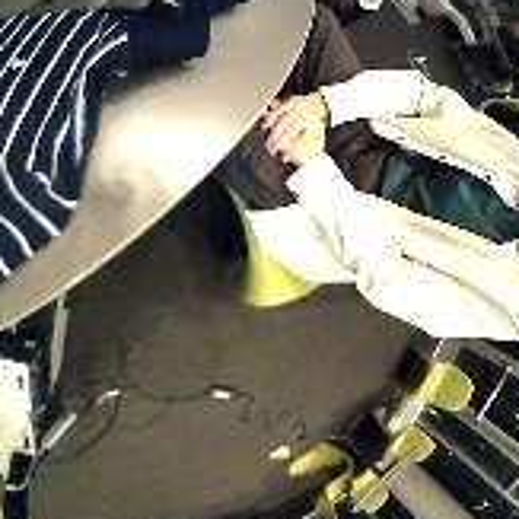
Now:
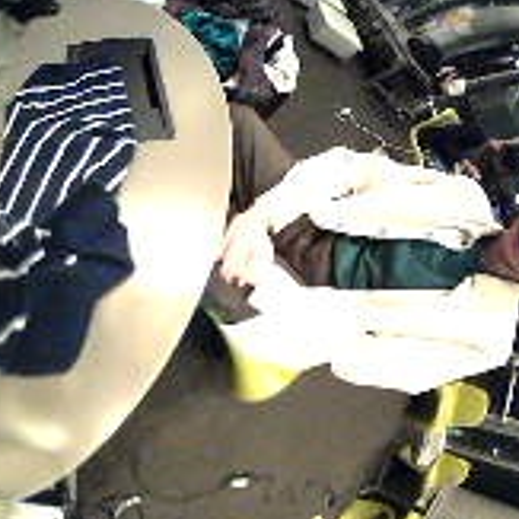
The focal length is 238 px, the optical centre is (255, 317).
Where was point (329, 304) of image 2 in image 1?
[372, 211]
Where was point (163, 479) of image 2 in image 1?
[149, 375]
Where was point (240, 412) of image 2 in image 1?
[239, 325]
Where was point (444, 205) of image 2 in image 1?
[508, 160]
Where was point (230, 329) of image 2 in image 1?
[256, 218]
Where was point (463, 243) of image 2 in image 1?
[518, 204]
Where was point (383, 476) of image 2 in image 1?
[353, 427]
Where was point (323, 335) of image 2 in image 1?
[358, 240]
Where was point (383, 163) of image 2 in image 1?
[454, 99]
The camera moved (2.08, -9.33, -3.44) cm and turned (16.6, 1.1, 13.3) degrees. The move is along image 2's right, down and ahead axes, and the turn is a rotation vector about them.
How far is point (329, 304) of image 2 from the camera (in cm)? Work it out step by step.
Same point in image 1: (372, 211)
Lens distortion: too large to triangulate
Estimated depth ≈ 46.6 cm
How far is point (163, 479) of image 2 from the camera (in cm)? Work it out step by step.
Same point in image 1: (149, 375)
Lens distortion: too large to triangulate
Estimated depth ≈ 98.6 cm
